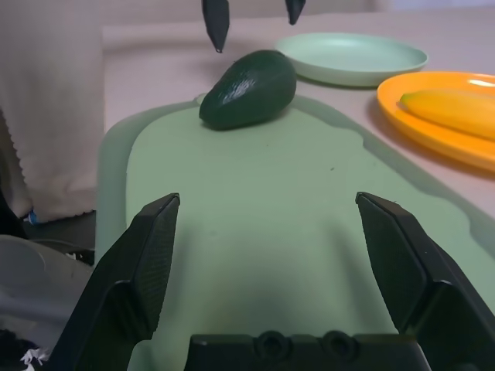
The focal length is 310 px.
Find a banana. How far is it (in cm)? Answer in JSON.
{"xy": [458, 110], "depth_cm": 26.0}
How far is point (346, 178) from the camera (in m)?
0.219
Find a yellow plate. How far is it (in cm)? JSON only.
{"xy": [442, 80], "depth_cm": 33.7}
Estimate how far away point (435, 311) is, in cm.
7.9
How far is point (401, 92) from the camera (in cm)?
31.9
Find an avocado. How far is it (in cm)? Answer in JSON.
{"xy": [257, 88], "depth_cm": 25.5}
